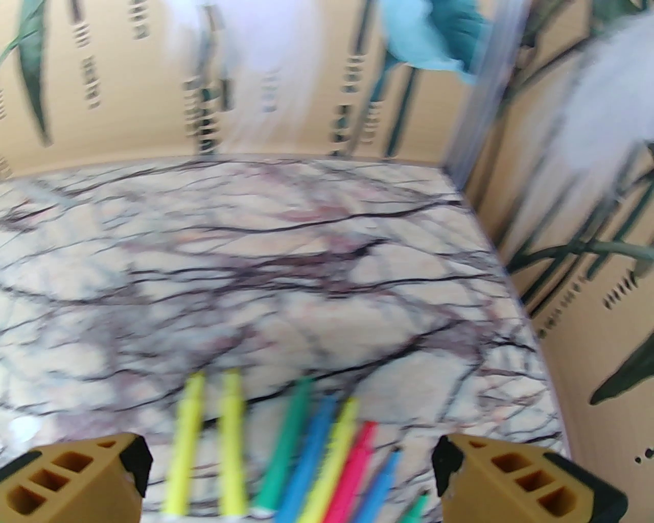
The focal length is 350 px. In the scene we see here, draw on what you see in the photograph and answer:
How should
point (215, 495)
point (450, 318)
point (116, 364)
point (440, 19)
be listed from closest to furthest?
point (215, 495), point (116, 364), point (450, 318), point (440, 19)

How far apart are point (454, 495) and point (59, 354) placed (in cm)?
31.4

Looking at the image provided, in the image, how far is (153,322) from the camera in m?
0.284

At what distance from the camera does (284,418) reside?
243mm

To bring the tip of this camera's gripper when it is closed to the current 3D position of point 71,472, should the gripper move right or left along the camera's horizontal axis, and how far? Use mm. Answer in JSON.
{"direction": "left", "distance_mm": 56}

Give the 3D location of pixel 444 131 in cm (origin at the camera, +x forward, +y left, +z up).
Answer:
(48.6, -24.3, 21.6)

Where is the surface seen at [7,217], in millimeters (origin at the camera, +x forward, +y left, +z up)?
(347, 409, 67)

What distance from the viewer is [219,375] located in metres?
0.261

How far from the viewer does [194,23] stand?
0.328 m

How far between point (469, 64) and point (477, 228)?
0.830ft

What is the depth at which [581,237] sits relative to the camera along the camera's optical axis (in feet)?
0.928

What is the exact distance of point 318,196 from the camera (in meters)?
0.414

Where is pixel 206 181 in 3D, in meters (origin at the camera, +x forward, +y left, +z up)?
(0.416, 0.112, 0.105)

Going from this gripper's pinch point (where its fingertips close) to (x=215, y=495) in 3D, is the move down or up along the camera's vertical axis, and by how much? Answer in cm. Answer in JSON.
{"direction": "down", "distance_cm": 11.6}

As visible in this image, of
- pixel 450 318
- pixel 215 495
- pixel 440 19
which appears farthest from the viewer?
pixel 440 19

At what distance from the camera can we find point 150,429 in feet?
0.732

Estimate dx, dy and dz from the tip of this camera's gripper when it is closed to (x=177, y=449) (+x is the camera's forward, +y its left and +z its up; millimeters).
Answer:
(123, 88, -87)

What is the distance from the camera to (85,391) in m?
0.232

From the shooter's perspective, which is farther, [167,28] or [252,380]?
[167,28]

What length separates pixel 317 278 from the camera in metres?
0.333

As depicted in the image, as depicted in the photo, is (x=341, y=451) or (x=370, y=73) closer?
(x=341, y=451)

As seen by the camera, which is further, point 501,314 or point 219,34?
point 219,34

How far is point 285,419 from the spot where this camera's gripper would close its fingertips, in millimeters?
157

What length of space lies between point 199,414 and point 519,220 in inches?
17.71

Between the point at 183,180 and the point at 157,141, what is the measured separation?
100mm

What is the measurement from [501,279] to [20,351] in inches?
21.03

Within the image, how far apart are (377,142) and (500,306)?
1.010 ft
